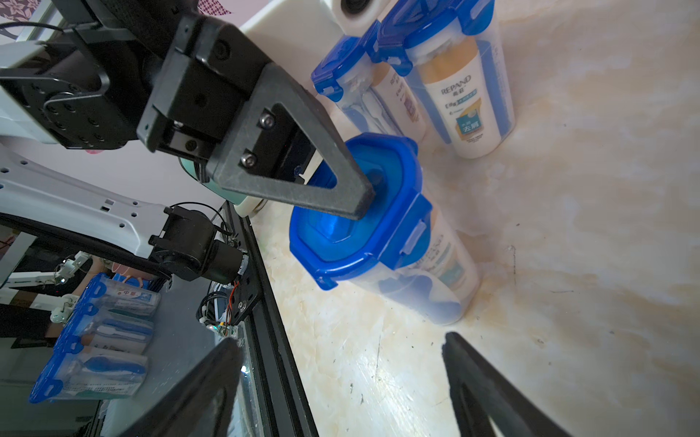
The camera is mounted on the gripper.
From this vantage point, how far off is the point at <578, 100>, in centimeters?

Approx. 23.0 centimeters.

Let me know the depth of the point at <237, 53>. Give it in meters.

Approx. 0.114 meters.

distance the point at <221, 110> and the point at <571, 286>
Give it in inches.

Approx. 9.9 inches.

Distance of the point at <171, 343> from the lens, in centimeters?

Approx. 50.9 centimeters.

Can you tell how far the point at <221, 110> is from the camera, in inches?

Approx. 5.1 inches.

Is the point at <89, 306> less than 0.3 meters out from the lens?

No.

